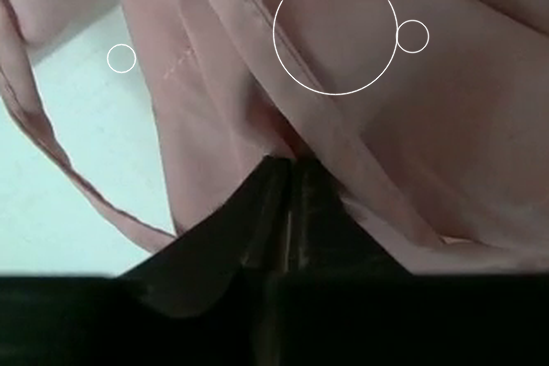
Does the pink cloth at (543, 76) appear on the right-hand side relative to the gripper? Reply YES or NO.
YES
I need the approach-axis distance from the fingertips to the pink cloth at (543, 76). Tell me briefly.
I'd say 1.1 centimeters.
